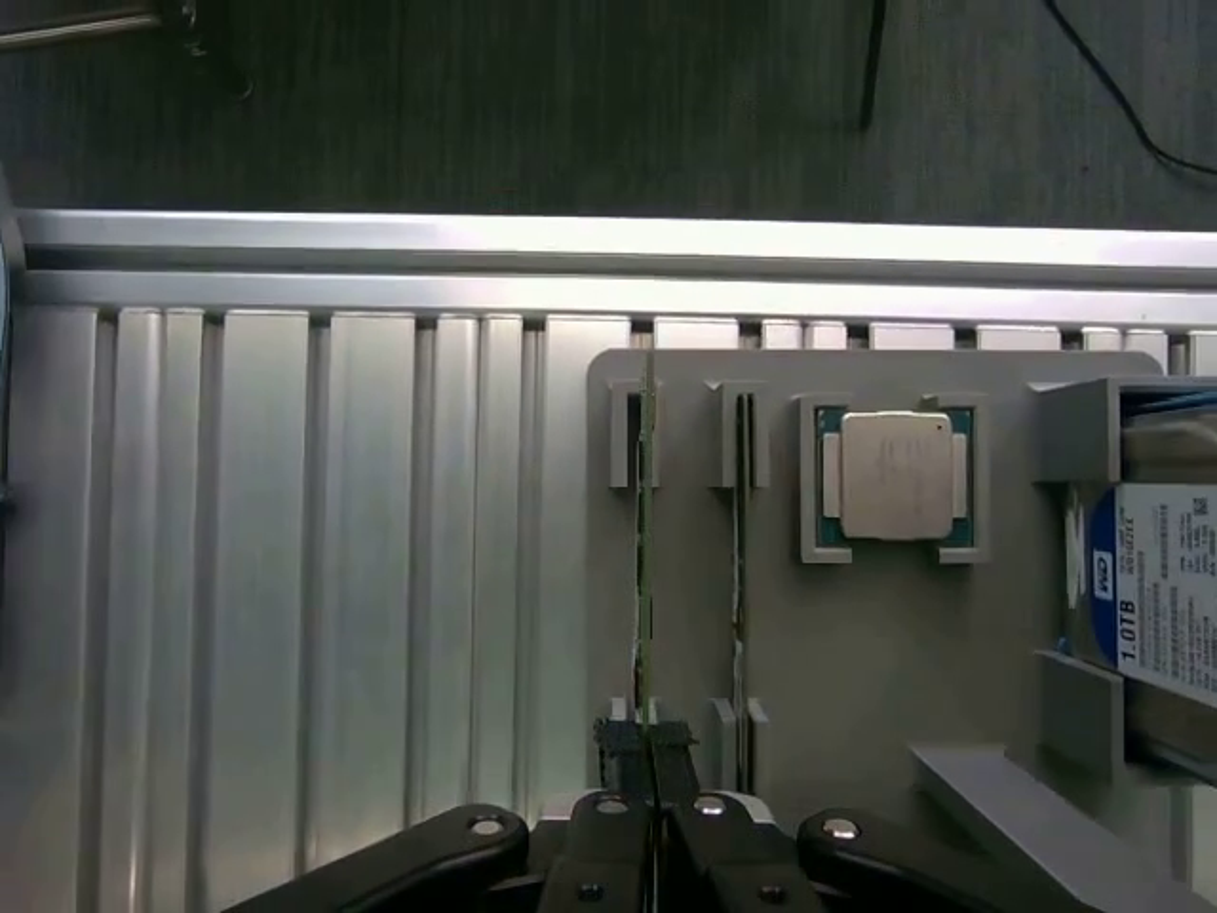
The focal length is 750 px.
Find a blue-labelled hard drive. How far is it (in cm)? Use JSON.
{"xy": [1164, 600], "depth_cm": 21.3}
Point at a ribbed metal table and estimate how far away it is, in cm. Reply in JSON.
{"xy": [286, 573], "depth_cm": 27.3}
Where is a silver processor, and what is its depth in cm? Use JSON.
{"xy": [896, 474], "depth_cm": 25.2}
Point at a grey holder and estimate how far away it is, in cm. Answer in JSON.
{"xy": [896, 666], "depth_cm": 26.4}
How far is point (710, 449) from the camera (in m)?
0.27
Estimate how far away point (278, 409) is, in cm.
27.5
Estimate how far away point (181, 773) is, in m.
0.27
